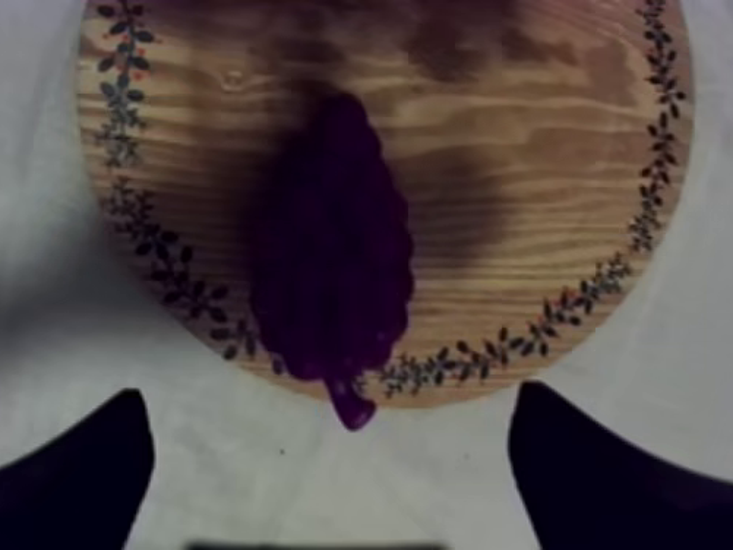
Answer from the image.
The grapes at (x=332, y=264) from the board at (x=536, y=163), distance in cm? -> 11.6
Assess if the spot at (x=634, y=369) is at a larger distance from the camera than the board at (x=536, y=163). (Y/N) -> Y
What distance separates the grapes at (x=332, y=264) from the camera in cm? -> 20.3
how far the spot at (x=634, y=369) from the spot at (x=341, y=345)
In cm, please. -> 19.7
